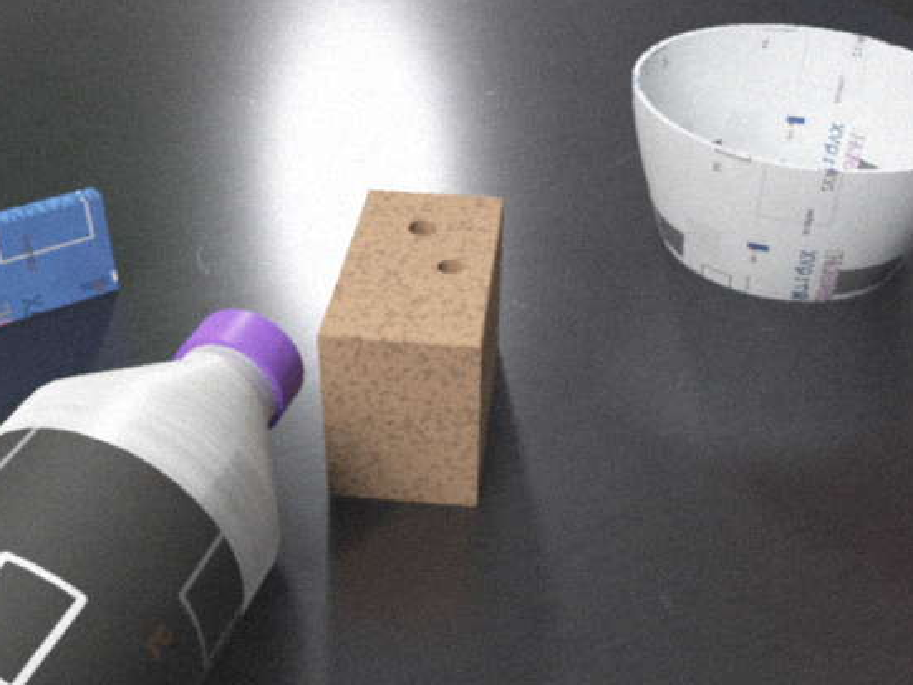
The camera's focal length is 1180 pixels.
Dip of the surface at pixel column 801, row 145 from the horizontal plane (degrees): 71
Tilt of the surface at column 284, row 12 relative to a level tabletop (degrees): 0
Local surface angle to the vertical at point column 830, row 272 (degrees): 19
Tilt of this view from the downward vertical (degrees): 54
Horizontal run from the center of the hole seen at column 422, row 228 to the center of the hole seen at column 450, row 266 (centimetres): 2
